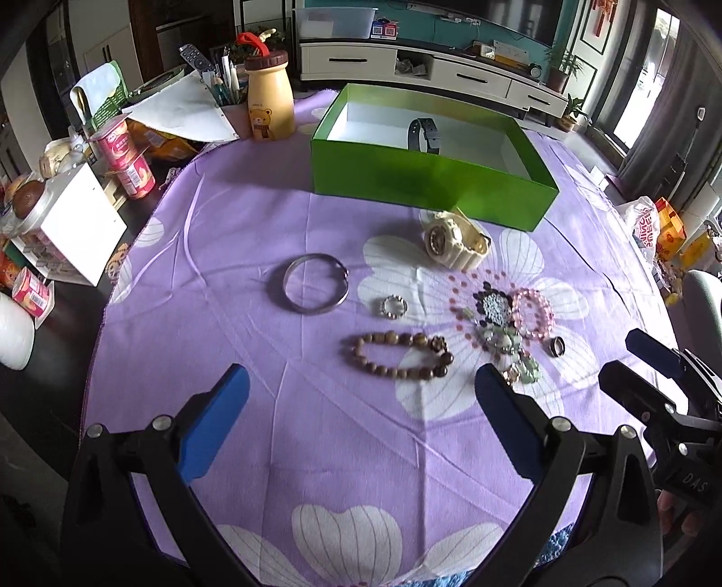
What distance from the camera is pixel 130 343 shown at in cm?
19.5

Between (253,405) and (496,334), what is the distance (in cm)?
21.1

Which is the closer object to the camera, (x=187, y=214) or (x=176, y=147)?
(x=187, y=214)

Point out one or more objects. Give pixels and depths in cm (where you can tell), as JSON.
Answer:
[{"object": "green cardboard box", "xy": [428, 181], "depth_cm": 26.9}, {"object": "purple flowered cloth", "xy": [252, 243], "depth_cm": 26.3}, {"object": "black strap", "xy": [423, 135]}, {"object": "cream plastic watch", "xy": [455, 239], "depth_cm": 23.4}]

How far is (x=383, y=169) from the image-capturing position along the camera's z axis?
265 millimetres

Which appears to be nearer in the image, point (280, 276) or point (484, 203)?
point (280, 276)

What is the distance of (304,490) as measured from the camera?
15.5 centimetres

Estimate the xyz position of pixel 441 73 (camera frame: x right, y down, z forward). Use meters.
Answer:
(0.531, -1.409, 1.388)

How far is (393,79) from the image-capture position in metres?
1.45

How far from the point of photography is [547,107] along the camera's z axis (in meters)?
1.48

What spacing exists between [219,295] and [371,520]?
8.86 inches

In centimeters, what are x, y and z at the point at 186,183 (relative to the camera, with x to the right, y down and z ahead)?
(-24.4, -14.3, 31.1)

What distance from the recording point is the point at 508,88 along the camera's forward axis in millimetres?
1406

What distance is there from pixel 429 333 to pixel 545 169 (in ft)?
0.83

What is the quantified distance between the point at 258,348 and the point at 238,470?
3.97 inches

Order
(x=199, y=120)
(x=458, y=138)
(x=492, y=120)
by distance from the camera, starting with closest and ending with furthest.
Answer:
(x=199, y=120) → (x=492, y=120) → (x=458, y=138)

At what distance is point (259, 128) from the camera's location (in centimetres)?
35.1

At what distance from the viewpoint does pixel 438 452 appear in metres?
0.17
